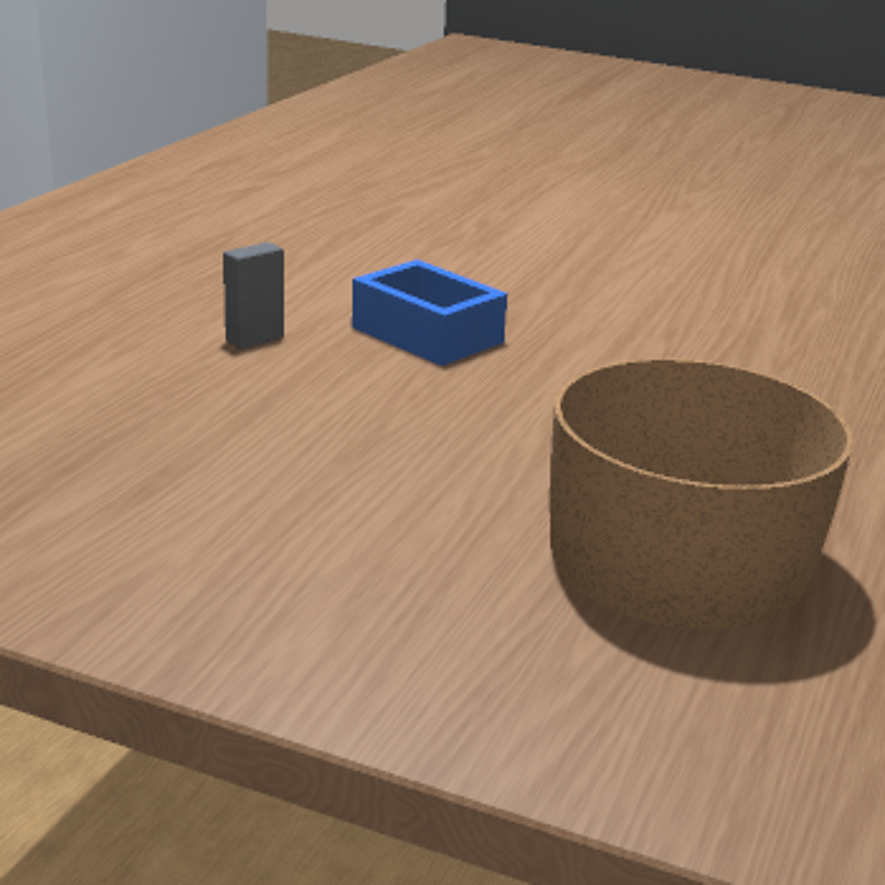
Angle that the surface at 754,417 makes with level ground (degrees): 88
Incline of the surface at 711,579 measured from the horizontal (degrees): 85
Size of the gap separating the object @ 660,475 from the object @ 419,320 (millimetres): 169
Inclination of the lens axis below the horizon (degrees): 27
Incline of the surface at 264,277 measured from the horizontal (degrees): 90
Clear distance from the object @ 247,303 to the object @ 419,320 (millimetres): 45
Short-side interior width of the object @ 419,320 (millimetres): 41
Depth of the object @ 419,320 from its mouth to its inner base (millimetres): 24
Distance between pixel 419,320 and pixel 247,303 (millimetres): 100
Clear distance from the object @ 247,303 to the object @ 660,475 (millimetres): 247
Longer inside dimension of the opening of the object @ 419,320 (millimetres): 61
